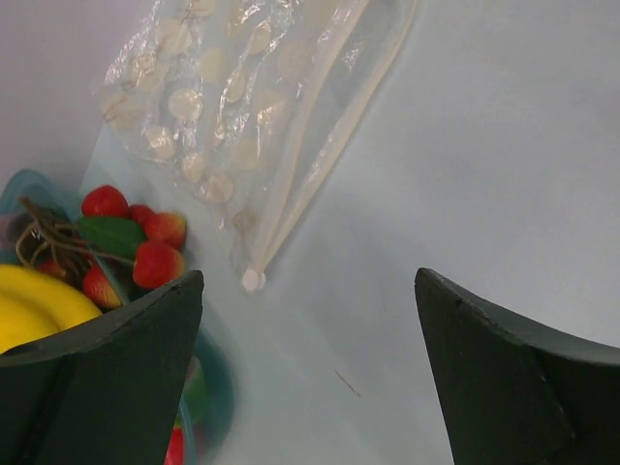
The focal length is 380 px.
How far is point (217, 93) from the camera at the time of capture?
328 millimetres

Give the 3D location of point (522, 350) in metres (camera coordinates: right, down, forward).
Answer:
(0.042, 0.023, 0.075)

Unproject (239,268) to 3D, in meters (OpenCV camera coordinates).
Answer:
(-0.062, 0.028, 0.320)

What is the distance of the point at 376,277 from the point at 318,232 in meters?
0.055

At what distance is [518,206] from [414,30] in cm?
12.8

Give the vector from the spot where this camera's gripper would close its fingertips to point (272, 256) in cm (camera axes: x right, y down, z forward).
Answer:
(-3.0, -0.1, 15.1)

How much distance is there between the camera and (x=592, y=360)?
0.061 meters

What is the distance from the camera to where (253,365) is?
1.034 ft

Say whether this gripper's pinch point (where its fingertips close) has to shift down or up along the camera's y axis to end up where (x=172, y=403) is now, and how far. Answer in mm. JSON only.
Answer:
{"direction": "down", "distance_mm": 34}

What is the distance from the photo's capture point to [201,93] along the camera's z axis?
1.108 feet

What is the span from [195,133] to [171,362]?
27.0 cm

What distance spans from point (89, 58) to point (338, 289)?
345mm

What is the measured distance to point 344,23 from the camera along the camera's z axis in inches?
10.34

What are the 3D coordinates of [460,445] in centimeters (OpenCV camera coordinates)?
(4.2, 5.9, 10.6)

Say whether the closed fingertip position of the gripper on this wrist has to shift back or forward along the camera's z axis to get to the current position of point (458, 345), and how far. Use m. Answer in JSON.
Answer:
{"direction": "back", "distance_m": 0.043}

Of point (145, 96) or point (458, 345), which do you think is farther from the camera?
point (145, 96)

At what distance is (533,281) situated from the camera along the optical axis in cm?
20.7

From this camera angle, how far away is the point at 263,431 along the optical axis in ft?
1.021

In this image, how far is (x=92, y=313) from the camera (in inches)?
11.39

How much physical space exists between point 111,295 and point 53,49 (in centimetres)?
24.3

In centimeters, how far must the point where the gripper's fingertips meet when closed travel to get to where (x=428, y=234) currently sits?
11.6

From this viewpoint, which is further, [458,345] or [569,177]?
[569,177]

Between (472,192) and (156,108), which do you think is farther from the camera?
(156,108)

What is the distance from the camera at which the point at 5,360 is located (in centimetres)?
6.7

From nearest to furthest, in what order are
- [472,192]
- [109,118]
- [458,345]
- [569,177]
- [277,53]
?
[458,345]
[569,177]
[472,192]
[277,53]
[109,118]

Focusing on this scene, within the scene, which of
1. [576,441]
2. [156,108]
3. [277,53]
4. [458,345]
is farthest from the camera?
[156,108]

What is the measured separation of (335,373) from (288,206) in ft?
0.421
